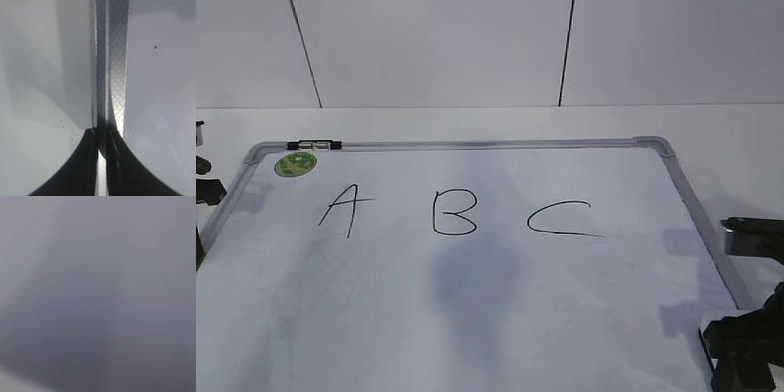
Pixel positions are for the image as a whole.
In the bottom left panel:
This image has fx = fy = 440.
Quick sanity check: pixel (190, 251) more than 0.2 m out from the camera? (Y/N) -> N.
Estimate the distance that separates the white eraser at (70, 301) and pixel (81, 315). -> Estimated: 0.004 m.
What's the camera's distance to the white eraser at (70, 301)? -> It's about 0.089 m away.
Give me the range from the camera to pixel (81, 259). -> Estimated at 0.087 m.
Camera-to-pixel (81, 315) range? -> Somewhere near 0.090 m.
